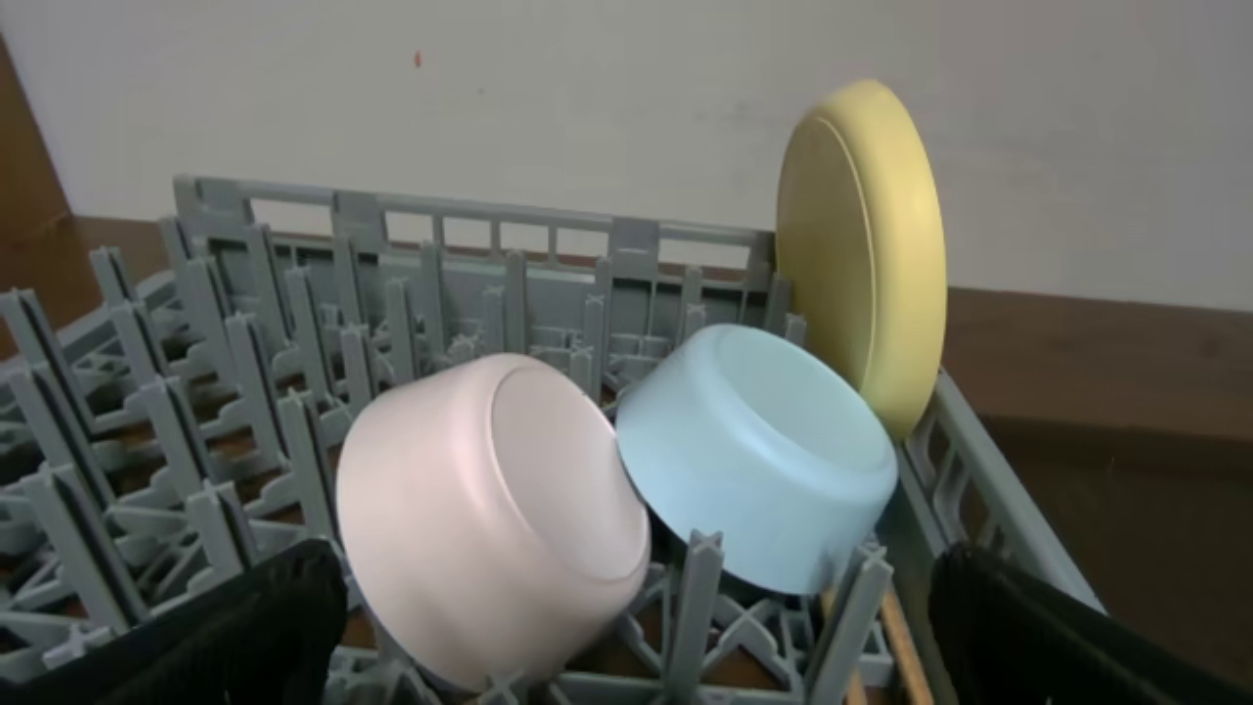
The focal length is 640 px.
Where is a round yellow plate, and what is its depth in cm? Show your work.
Position in the image: (860, 247)
Endpoints: (861, 81), (861, 396)
Size in the image = 396 - 81 = 315 px
Actual size: about 14.0 cm
Depth = focal length * actual size / size in the image = 640 * 14.0 / 315 = 28.4 cm
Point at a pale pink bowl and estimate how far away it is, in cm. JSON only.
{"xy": [490, 519], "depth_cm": 17.7}
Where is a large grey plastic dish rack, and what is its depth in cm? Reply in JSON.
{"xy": [257, 255], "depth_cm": 42.1}
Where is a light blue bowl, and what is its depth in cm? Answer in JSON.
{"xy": [754, 461], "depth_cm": 21.5}
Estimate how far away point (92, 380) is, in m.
0.366
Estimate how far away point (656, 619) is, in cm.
26.4
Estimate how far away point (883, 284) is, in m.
0.252
